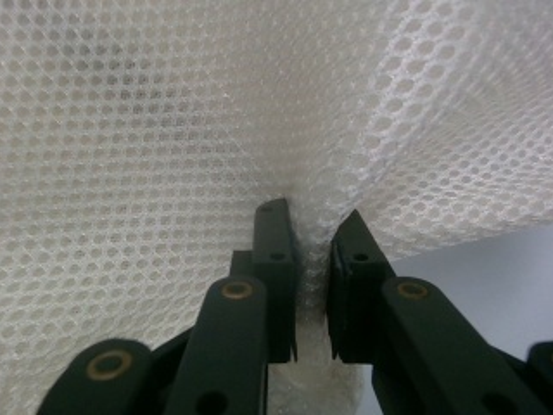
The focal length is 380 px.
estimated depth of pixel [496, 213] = 13 cm
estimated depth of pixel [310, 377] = 10 cm
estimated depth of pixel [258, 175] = 14 cm
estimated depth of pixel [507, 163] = 13 cm
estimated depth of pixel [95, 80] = 13 cm
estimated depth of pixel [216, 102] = 14 cm
